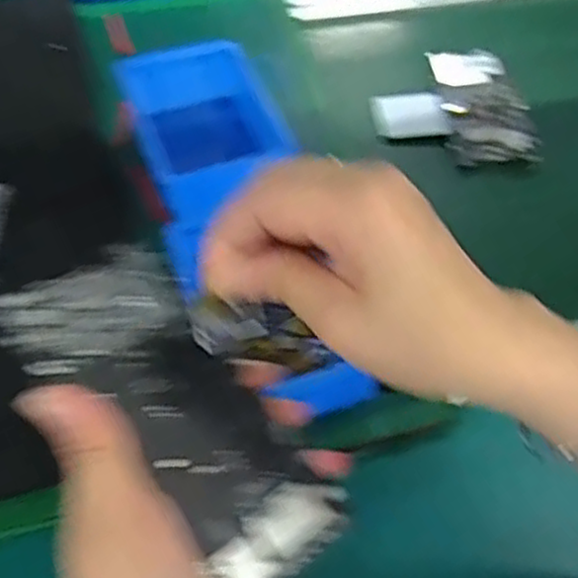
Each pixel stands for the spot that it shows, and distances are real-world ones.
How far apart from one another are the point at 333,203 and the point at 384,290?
3.6cm

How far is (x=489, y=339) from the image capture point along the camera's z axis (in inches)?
10.71

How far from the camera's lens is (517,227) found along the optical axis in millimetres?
659

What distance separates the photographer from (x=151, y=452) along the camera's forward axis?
31.3cm

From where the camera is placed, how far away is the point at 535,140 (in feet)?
2.08

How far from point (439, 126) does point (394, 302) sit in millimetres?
431

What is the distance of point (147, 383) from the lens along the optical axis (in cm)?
32.6

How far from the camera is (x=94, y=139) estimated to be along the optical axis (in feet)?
2.08

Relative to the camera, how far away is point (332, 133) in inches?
26.17

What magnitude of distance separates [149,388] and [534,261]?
43.7 centimetres

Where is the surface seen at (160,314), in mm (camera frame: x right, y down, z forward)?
(-55, 10, 343)

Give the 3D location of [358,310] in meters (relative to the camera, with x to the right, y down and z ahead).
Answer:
(0.025, 0.007, 0.274)

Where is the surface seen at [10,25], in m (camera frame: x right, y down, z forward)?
(-0.251, -0.242, 0.708)

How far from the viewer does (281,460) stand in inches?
12.95

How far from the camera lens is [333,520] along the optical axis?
31.9 cm
